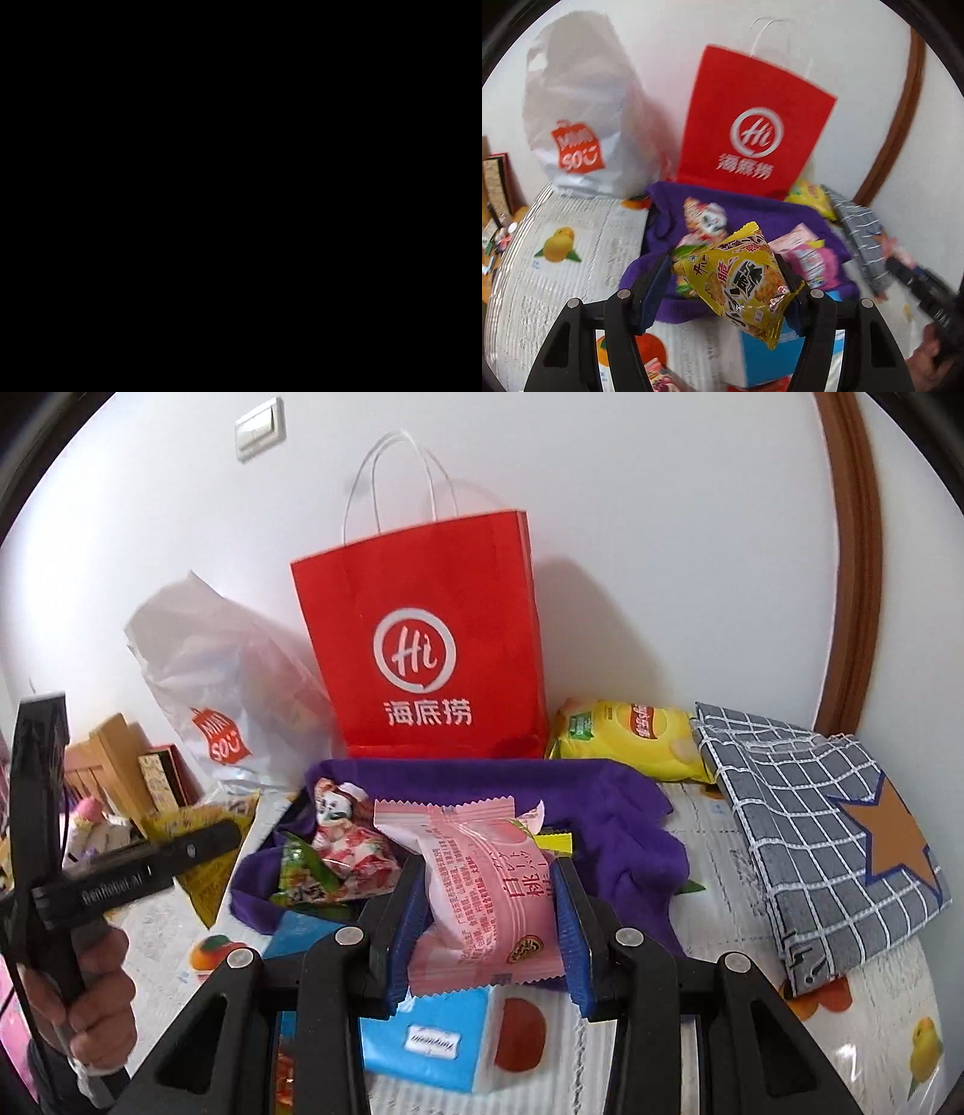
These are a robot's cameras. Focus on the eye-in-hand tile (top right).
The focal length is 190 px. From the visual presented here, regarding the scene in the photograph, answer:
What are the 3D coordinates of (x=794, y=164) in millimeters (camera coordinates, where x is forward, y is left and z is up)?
(315, -137, 84)

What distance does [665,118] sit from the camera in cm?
34.1

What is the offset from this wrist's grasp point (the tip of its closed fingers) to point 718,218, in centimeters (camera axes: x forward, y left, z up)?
(10.5, 0.2, 2.4)

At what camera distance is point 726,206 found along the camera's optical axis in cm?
34.0

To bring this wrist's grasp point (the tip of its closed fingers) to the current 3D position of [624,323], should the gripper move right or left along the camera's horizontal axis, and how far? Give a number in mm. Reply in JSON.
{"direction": "left", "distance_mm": 35}

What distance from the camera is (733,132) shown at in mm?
270

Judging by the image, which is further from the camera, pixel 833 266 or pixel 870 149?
pixel 870 149

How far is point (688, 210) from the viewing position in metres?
0.24

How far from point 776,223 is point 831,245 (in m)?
0.12

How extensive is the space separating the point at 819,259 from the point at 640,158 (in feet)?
0.99

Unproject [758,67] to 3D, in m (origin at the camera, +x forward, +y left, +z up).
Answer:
(0.200, -0.055, 0.201)

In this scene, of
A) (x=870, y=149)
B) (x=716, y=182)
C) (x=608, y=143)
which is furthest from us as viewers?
(x=870, y=149)

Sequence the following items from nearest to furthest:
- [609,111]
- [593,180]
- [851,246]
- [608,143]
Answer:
[609,111], [608,143], [593,180], [851,246]

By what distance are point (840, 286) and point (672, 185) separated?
1.071 ft

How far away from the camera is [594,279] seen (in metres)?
0.18

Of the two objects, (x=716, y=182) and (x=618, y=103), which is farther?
(x=716, y=182)

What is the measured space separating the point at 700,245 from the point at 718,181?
14.7cm

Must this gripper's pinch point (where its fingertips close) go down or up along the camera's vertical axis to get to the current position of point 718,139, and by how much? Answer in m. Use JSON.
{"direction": "up", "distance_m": 0.145}

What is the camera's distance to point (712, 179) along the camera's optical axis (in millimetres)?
327

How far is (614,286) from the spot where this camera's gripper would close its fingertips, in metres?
0.15

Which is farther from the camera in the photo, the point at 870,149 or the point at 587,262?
the point at 870,149

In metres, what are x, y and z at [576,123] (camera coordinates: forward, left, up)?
(0.169, 0.190, 0.113)

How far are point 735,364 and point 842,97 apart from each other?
588mm

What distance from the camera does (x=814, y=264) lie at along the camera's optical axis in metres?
0.22

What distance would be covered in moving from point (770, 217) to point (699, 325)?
0.818ft

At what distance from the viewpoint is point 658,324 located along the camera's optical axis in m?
0.17

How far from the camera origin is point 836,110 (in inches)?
14.71
